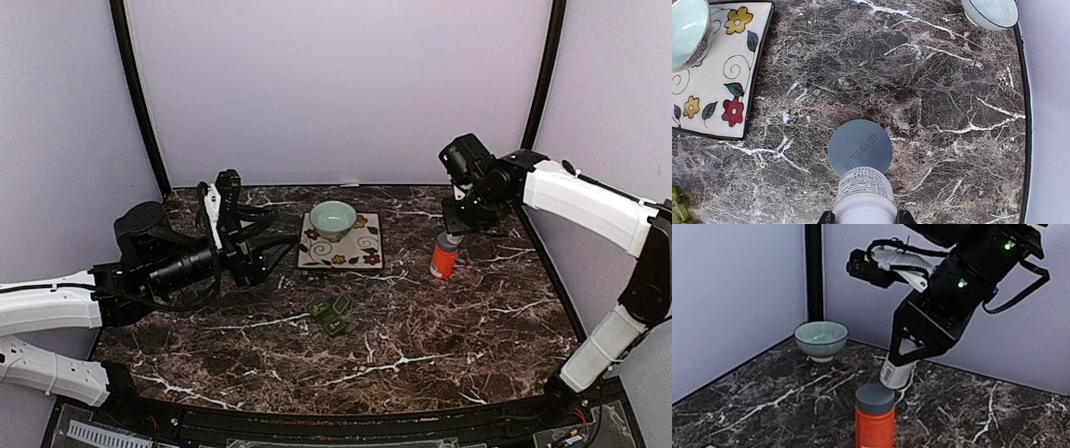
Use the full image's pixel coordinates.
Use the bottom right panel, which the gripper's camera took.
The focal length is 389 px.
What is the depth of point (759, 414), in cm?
62.6
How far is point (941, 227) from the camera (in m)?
0.32
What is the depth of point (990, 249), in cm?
32.3
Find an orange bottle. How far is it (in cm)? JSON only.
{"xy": [874, 426], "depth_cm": 49.6}
